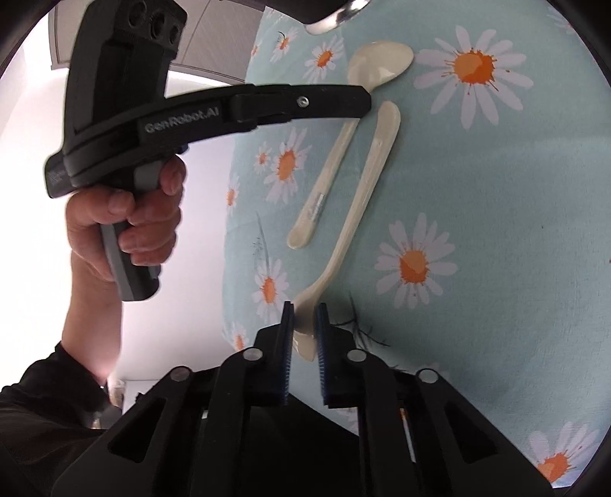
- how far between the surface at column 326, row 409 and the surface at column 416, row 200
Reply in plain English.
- Taking depth into account, the surface at column 326, row 409 and the surface at column 416, row 200 are 0.137 metres apart.
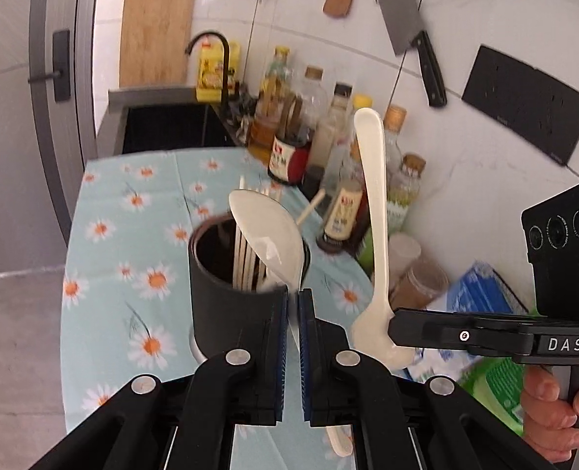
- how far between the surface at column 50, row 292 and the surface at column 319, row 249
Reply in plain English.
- Taking depth into account, the surface at column 50, row 292 and the surface at column 319, row 249 are 1.472 metres apart.
